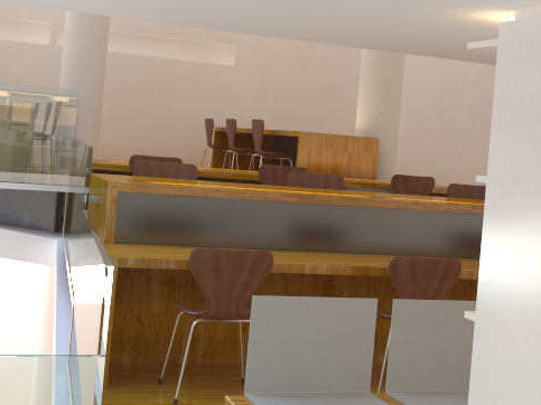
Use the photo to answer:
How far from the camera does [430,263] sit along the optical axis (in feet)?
15.8

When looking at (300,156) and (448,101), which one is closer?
(300,156)

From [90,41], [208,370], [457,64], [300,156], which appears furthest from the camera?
[457,64]

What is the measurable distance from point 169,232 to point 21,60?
692cm

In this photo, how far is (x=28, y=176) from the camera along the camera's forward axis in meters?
8.06

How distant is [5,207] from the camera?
8.26 metres

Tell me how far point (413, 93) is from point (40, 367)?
9857mm

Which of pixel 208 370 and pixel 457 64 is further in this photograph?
pixel 457 64

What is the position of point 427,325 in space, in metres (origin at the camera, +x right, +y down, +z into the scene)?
(0.57, 0.44, 3.58)

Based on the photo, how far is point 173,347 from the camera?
526 cm

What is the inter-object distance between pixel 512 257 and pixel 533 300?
0.42 ft

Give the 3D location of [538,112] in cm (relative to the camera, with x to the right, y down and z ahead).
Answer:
(58, -20, 212)

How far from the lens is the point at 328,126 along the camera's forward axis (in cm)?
1268

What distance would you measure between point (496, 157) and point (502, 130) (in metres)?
0.07

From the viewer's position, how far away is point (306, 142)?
345 inches

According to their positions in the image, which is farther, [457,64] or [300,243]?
[457,64]

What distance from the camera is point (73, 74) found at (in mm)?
9876

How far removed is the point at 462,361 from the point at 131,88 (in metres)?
8.82

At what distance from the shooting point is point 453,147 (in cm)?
1135

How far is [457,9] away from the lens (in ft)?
7.67

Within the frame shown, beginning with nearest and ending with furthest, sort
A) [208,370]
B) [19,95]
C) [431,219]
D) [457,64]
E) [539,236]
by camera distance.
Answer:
[539,236] < [208,370] < [431,219] < [19,95] < [457,64]

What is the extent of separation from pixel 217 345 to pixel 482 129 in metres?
6.17

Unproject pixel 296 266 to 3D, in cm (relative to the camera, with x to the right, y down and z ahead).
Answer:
(13, 31, 490)
